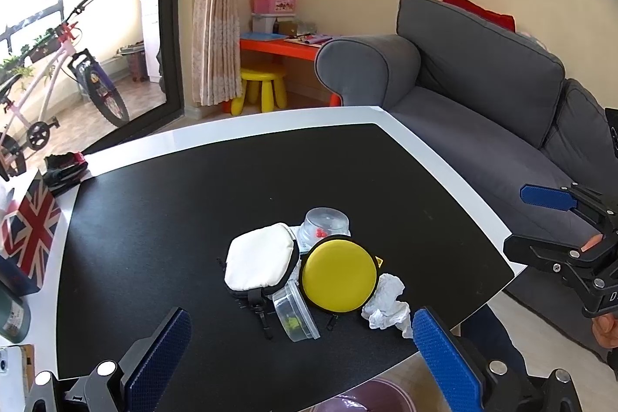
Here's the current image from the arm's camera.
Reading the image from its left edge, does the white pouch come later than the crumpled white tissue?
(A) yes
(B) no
B

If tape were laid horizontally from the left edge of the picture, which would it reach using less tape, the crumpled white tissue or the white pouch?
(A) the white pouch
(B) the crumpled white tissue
A

